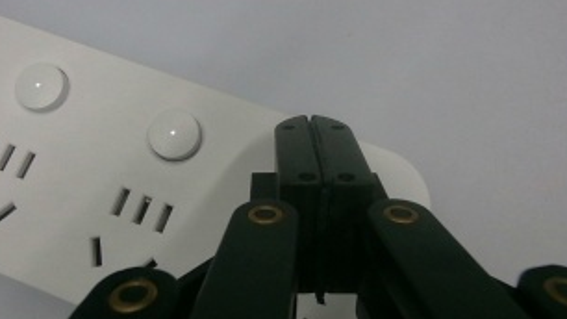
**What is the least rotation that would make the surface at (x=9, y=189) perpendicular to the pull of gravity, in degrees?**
1

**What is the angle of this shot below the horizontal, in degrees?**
75

